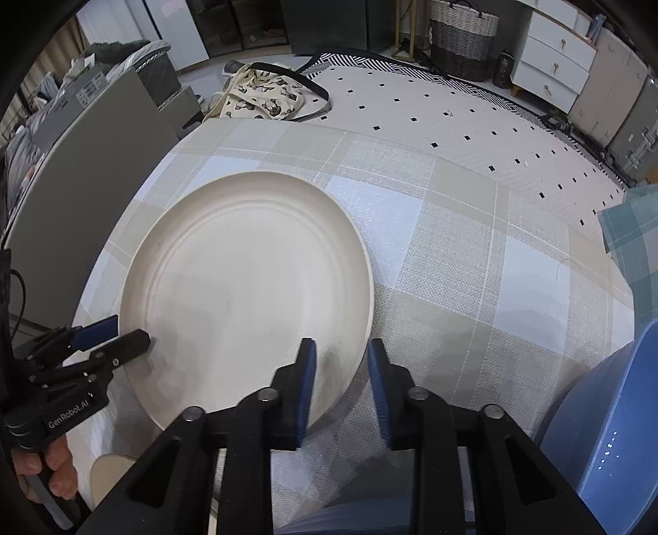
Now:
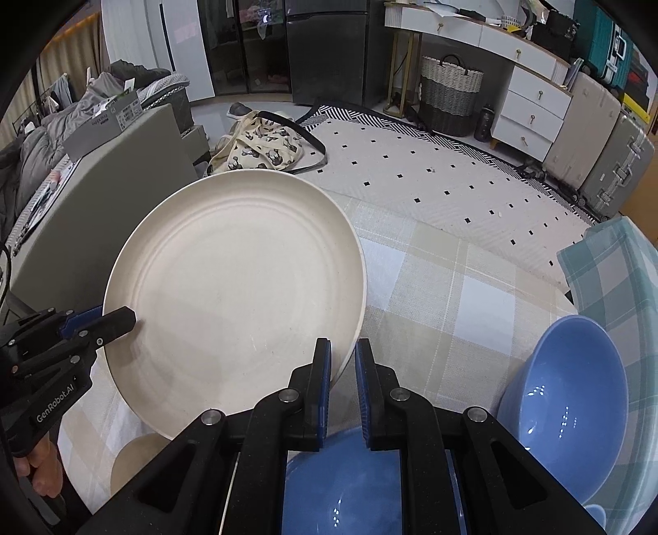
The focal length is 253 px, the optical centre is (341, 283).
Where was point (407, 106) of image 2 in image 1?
[417, 51]
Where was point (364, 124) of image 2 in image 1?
[371, 68]
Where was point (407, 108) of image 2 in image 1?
[417, 53]
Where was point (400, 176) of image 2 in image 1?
[414, 119]
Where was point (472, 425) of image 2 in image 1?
on the gripper
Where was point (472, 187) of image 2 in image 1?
[495, 134]
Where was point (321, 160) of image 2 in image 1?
[325, 107]
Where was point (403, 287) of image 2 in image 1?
[420, 251]
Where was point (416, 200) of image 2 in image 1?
[433, 144]
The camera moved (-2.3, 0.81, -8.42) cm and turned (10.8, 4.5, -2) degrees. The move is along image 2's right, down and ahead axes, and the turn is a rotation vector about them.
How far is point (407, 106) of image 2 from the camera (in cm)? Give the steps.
Match in image 1: (417, 51)
Lens distortion: too large to triangulate
Depth by eye ≈ 123.1 cm
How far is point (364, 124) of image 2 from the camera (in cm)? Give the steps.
Match in image 1: (371, 68)
Lens distortion: too large to triangulate
Depth by eye ≈ 114.2 cm
